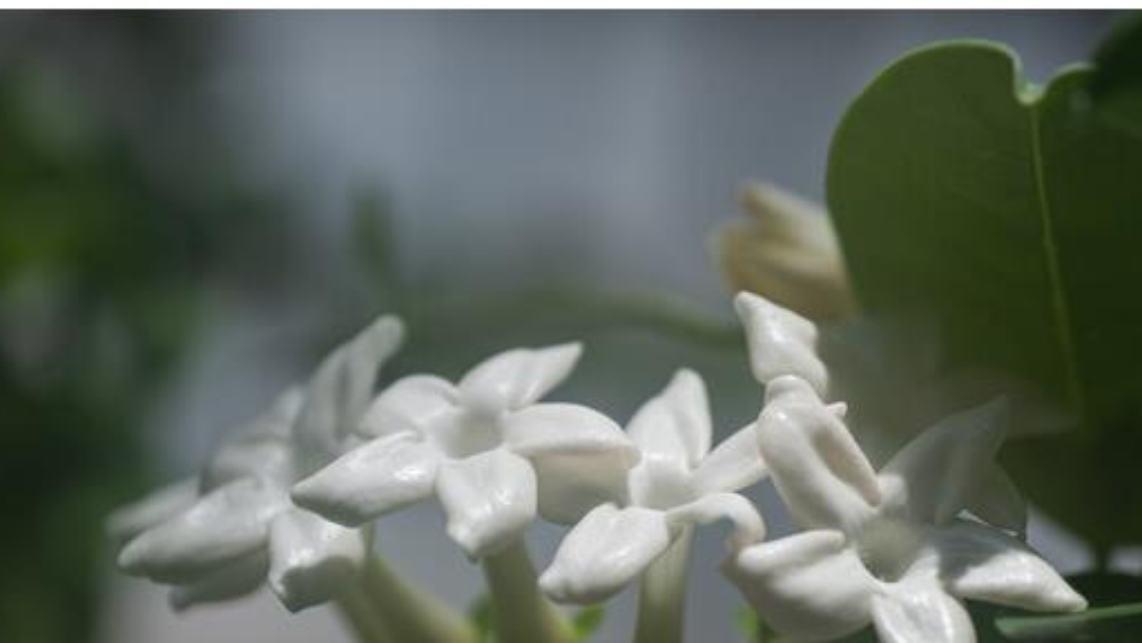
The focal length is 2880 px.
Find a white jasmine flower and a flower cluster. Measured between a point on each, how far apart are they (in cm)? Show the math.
White jasmine flower: pixel (297, 536), depth ≈ 34.5 cm
Flower cluster: pixel (607, 512), depth ≈ 33.0 cm
Gap in the image plane ≈ 3.7 cm
Depth gap = 34.5 − 33.0 = 1.5 cm
Straight-line distance = √(gap in the image plane² + depth gap²) = √(3.7² + 1.5²) = 4.0 cm
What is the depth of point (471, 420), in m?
0.350
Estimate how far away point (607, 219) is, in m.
0.508
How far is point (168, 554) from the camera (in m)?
0.354
